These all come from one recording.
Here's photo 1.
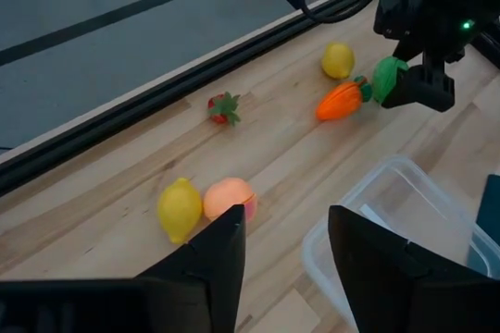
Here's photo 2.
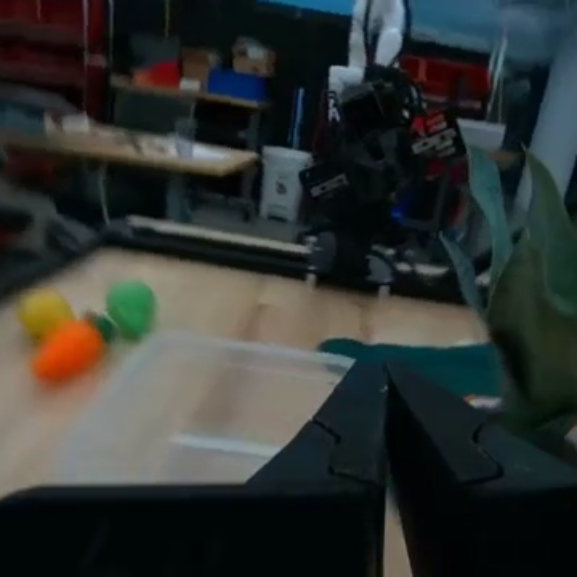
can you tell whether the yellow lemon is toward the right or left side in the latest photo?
left
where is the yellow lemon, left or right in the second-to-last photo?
right
